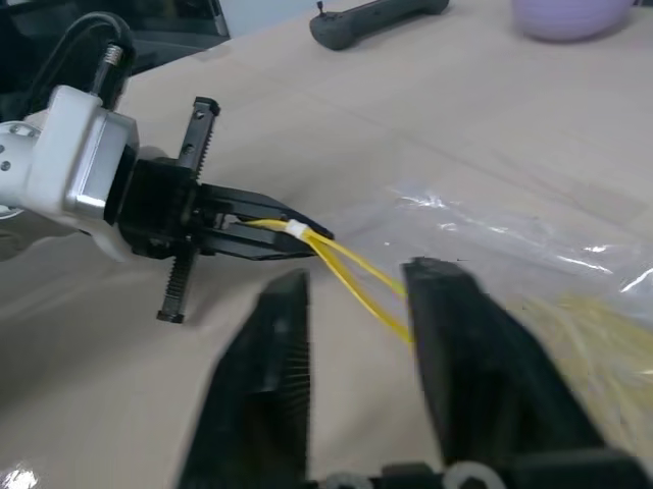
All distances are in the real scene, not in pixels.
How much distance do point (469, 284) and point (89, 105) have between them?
17.0 cm

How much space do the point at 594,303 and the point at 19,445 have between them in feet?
0.951

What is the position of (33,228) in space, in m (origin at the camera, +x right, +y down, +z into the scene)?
(-0.151, -0.008, 0.210)

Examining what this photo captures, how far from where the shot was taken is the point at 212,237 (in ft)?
0.718

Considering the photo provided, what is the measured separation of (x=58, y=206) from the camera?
0.171 m

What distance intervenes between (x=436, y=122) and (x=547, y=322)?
22.0 centimetres

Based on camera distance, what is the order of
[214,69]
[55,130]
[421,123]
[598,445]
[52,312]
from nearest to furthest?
[598,445], [55,130], [52,312], [421,123], [214,69]

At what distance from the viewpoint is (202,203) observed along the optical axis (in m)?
0.218

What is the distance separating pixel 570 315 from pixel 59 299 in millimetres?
296

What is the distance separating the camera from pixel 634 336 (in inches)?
7.57

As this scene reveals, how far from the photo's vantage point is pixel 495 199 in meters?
0.275

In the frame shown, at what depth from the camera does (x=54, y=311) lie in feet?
0.810

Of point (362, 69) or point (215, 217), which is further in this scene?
point (362, 69)

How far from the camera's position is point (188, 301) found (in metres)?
0.238

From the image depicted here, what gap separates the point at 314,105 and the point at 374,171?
0.143 meters

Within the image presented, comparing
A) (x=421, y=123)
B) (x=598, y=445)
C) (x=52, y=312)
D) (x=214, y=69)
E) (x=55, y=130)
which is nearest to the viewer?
(x=598, y=445)

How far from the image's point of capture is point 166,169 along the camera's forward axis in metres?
0.204

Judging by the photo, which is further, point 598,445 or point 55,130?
point 55,130

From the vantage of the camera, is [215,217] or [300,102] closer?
[215,217]

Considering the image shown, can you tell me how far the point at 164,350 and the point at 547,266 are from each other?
216 millimetres

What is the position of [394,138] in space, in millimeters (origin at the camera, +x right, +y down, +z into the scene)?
(63, -93, 352)

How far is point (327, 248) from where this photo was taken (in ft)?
0.725

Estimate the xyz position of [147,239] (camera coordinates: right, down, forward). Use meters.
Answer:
(-0.092, -0.002, 0.213)
